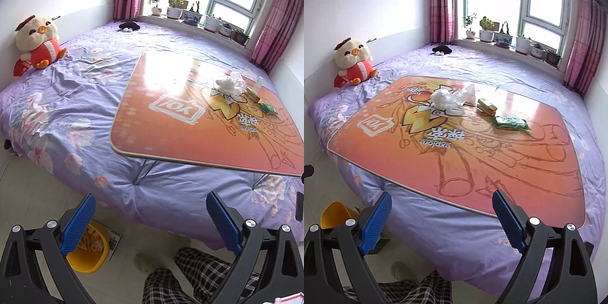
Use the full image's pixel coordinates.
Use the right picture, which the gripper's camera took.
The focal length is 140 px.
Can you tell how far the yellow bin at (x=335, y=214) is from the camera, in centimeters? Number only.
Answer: 49.2
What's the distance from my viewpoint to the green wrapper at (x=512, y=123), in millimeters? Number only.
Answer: 282
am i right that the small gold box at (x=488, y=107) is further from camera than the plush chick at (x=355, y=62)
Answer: no
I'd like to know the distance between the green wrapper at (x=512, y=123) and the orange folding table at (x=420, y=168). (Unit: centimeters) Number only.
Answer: 20.6
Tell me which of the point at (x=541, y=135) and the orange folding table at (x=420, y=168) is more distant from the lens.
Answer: point at (x=541, y=135)
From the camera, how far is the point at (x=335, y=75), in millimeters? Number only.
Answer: 817
